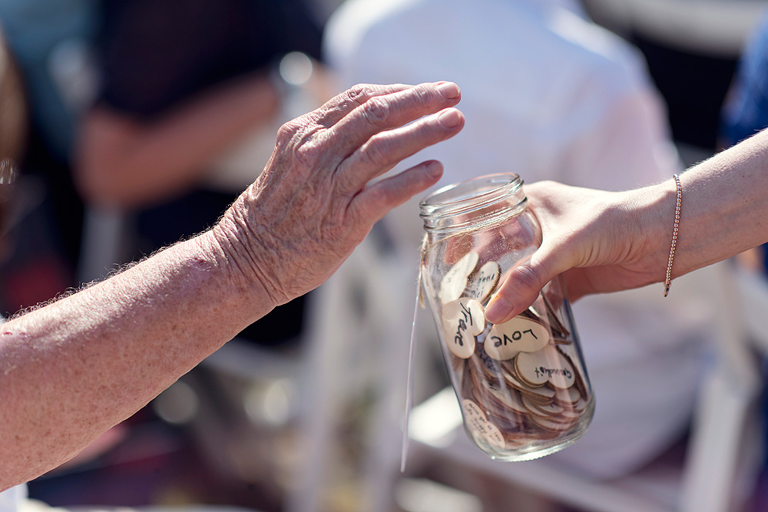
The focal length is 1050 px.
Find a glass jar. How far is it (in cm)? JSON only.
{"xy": [514, 353], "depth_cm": 58.7}
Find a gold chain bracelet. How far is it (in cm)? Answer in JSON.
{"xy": [673, 236], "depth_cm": 61.6}
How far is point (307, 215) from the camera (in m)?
0.60
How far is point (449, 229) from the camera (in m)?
0.61
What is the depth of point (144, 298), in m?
0.60
